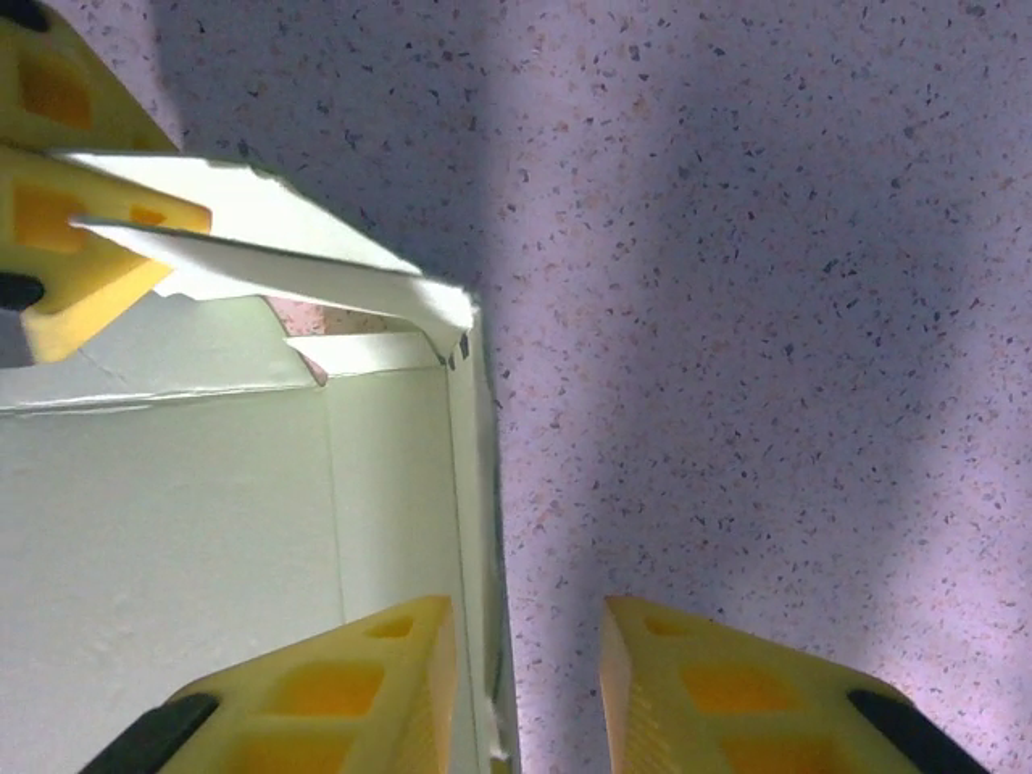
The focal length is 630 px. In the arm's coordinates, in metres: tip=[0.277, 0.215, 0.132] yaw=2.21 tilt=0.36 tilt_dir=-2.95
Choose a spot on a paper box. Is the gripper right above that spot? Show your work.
Paper box: at (213, 503)
Spot straight below the gripper: (468, 449)
Gap right in the image ≈ -0.074 m
Gap up in the image ≈ -0.007 m
Image right, in the arm's axes = (cos(yaw), sin(yaw)) = (cos(2.21), sin(2.21)) = (-0.597, 0.803)
Image up, in the arm's axes = (-sin(yaw), cos(yaw)) = (-0.803, -0.597)
Move = gap right × image right + gap up × image up = -0.074 × (-0.597, 0.803) + (-0.007) × (-0.803, -0.597) = (0.050, -0.055) m
Target = tip + move = (0.277, 0.215) + (0.050, -0.055) = (0.327, 0.160) m
Length of the move = √(0.050² + (-0.055)²) = 0.074 m
Lined up (within 0.02 m)? 0.074 ≥ 0.02, so no
